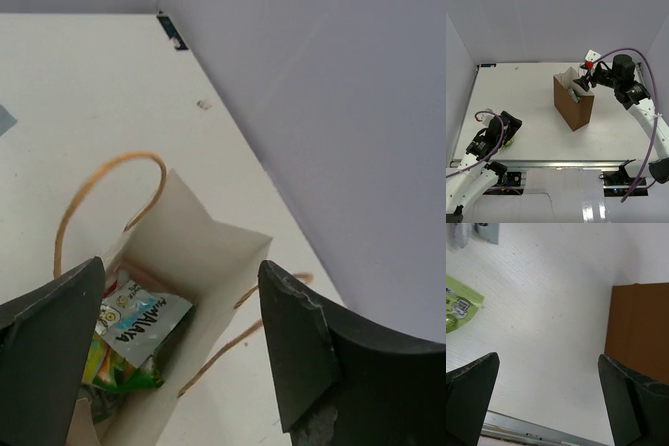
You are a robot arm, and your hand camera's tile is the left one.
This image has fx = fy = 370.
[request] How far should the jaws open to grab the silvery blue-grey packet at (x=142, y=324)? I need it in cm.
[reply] Approx. 7.9 centimetres.
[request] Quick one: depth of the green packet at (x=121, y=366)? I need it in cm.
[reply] Approx. 35.6 centimetres.
